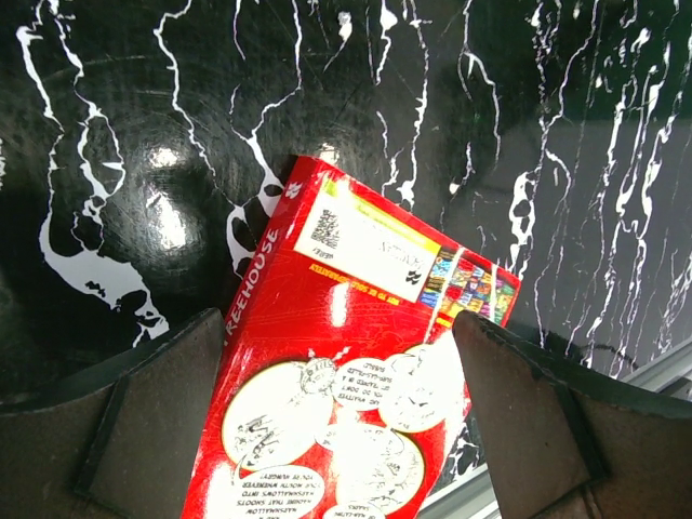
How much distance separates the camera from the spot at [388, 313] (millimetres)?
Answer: 169 millimetres
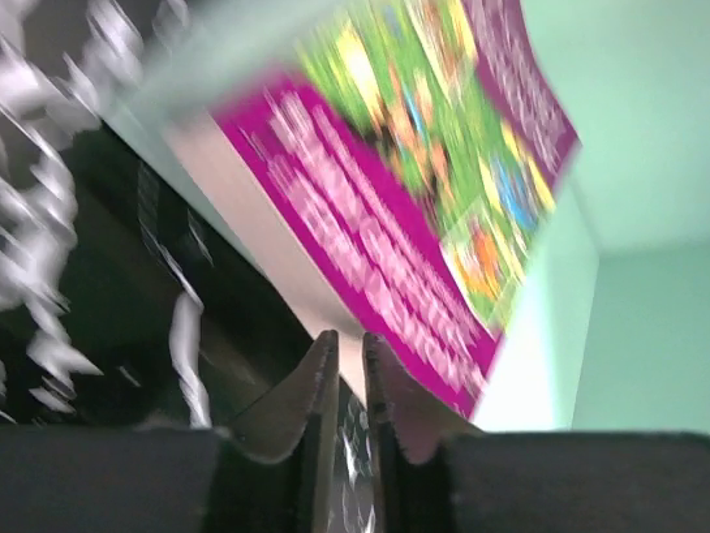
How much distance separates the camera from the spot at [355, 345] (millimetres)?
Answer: 155 millimetres
